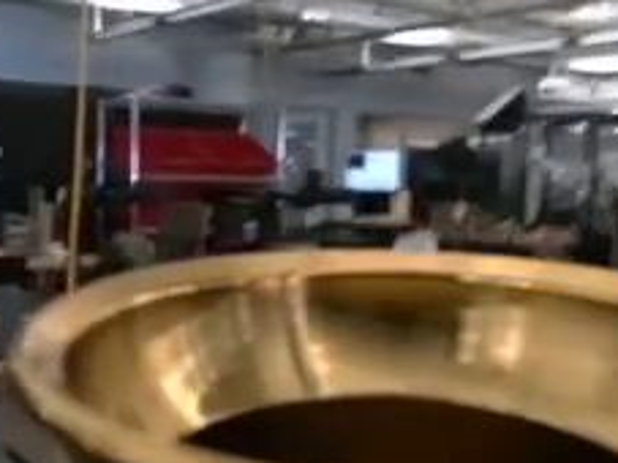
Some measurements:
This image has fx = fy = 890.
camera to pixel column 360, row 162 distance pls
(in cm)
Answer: Measured from the camera, pixel column 360, row 162 is 525.6 centimetres away.
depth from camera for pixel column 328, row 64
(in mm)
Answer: Seen from the camera, pixel column 328, row 64 lies at a depth of 5484 millimetres.
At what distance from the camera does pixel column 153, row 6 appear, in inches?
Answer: Measured from the camera, pixel column 153, row 6 is 211.4 inches away.
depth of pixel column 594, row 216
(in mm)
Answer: The distance from the camera to pixel column 594, row 216 is 5281 millimetres.
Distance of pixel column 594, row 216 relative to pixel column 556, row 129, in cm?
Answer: Between pixel column 556, row 129 and pixel column 594, row 216, the distance is 54.3 centimetres.
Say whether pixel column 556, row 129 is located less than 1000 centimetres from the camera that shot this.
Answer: yes
